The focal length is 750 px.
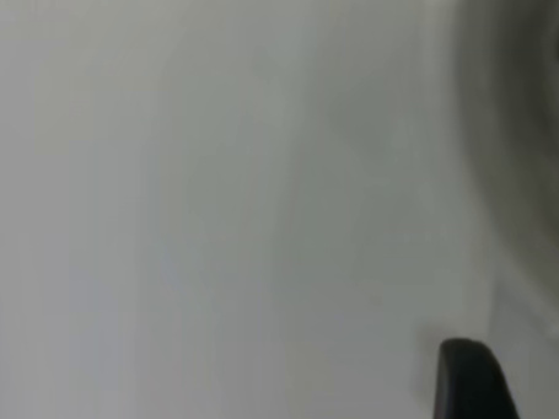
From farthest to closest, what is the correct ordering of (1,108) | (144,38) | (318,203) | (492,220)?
(1,108) → (144,38) → (318,203) → (492,220)

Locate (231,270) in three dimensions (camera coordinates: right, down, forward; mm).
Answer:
(-15, 19, 235)

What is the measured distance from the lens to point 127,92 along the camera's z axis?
0.813 ft

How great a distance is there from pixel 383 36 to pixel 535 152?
5.0cm

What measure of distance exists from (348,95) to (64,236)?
0.404ft

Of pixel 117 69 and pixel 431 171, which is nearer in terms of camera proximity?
pixel 431 171

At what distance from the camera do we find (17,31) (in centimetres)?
26.9

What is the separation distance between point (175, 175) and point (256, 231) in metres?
0.034

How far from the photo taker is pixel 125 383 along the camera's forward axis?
0.266 metres

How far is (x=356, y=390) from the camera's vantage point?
217mm

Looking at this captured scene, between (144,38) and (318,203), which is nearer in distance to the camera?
(318,203)

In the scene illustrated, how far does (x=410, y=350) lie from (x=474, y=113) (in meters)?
0.067

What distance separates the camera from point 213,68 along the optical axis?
0.228 meters

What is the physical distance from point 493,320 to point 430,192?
37mm

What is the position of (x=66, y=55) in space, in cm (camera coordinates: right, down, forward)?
(-7.1, -5.2, 25.9)

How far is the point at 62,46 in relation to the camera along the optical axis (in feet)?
0.851

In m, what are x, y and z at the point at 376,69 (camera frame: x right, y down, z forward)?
(0.026, -0.037, 0.201)

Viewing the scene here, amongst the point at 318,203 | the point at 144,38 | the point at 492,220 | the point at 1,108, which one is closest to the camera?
the point at 492,220

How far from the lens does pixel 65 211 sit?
27.0 centimetres

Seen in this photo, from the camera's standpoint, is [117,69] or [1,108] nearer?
[117,69]

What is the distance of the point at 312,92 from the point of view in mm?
212

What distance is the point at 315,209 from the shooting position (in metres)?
0.216

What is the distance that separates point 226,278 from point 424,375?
69 millimetres
